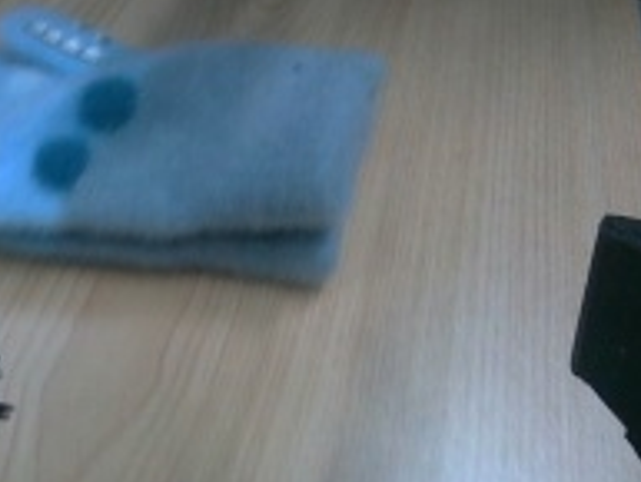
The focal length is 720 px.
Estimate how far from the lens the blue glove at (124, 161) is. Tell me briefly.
In this image, the depth of the blue glove at (124, 161) is roughly 16.8 centimetres.
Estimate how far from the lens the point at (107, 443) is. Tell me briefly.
In this image, the depth of the point at (107, 443) is roughly 14.2 centimetres.
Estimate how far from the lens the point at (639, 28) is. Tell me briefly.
In this image, the depth of the point at (639, 28) is roughly 26.8 centimetres.
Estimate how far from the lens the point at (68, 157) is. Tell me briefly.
In this image, the depth of the point at (68, 157) is roughly 16.7 centimetres.
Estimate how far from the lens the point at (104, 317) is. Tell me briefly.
In this image, the depth of the point at (104, 317) is roughly 16.0 centimetres.
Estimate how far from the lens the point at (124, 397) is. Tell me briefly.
In this image, the depth of the point at (124, 397) is roughly 14.9 centimetres.
